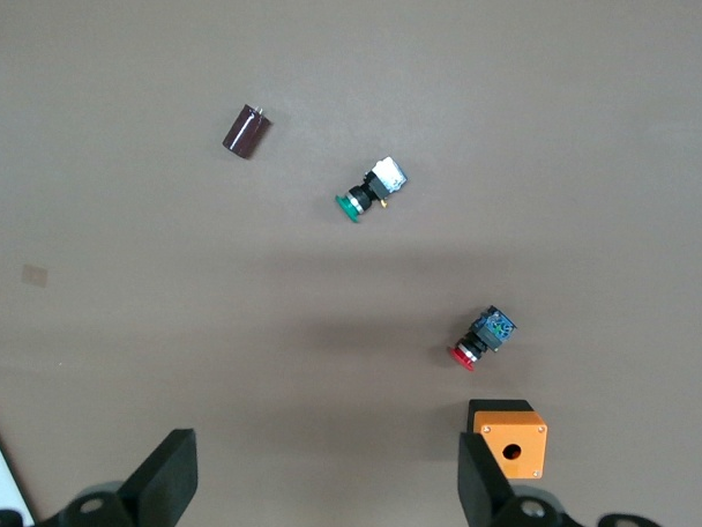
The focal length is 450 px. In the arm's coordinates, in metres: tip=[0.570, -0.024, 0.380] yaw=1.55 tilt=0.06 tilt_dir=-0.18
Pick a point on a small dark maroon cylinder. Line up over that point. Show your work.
Small dark maroon cylinder: at (246, 133)
Where the gripper would land: (351, 272)
Gap right in the picture ≈ -0.110 m
Gap up in the picture ≈ 0.159 m
Picture right, in the arm's axes = (cos(yaw), sin(yaw)) = (cos(1.55), sin(1.55)) = (0.021, 1.000)
Picture up, in the arm's axes = (-sin(yaw), cos(yaw)) = (-1.000, 0.021)
Move = gap right * picture right + gap up * picture up = -0.110 * (0.021, 1.000) + 0.159 * (-1.000, 0.021) = (-0.161, -0.107) m
New position = tip + move = (0.570, -0.024) + (-0.161, -0.107) = (0.409, -0.131) m
Length of the move = sqrt((-0.161)^2 + (-0.107)^2) = 0.193 m
Lined up before the move (within 0.02 m)? 0.193 >= 0.02, so no
